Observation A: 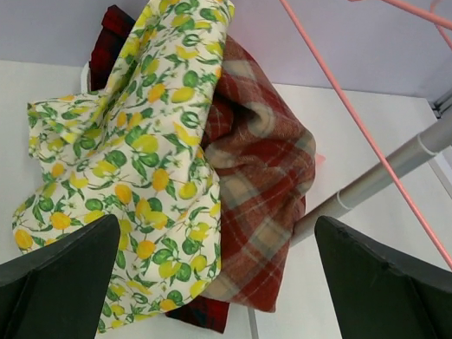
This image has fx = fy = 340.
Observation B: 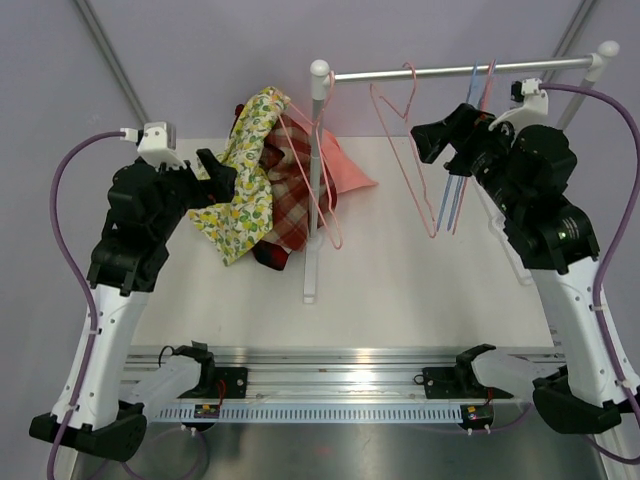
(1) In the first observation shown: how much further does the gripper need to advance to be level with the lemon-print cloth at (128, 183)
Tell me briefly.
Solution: About 5.5 in along the axis.
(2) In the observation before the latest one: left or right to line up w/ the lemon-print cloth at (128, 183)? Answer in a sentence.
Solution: The answer is left.
